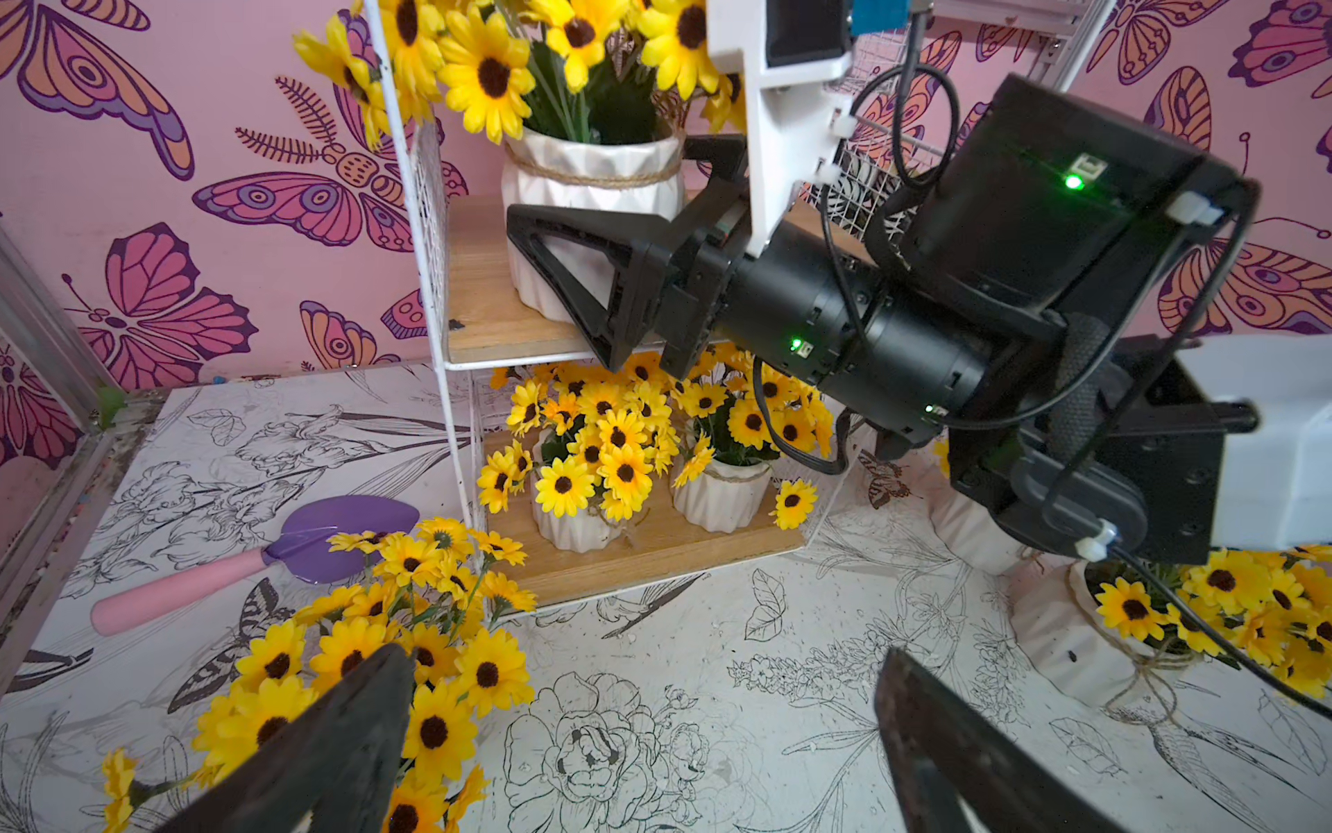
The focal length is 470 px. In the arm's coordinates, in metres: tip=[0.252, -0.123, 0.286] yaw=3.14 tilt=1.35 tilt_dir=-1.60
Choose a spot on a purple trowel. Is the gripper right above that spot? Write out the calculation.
Purple trowel: pixel (252, 555)
Spot straight below the gripper: below the picture
Gap right in the picture: about -0.283 m
Gap up in the picture: about 0.176 m
Picture right, in the arm's axes = (cos(yaw), sin(yaw)) = (cos(3.14), sin(3.14)) = (-1.000, 0.002)
Picture up, in the arm's axes = (-sin(yaw), cos(yaw)) = (-0.002, -1.000)
Move = gap right * picture right + gap up * picture up = -0.283 * (-1.000, 0.002) + 0.176 * (-0.002, -1.000) = (0.283, -0.177) m
Target = tip + move = (0.252, -0.123) + (0.283, -0.177) = (0.535, -0.300) m
Distance to move = sqrt(0.283^2 + (-0.177)^2) = 0.334 m
Lined up (within 0.02 m)? 0.334 >= 0.02, so no
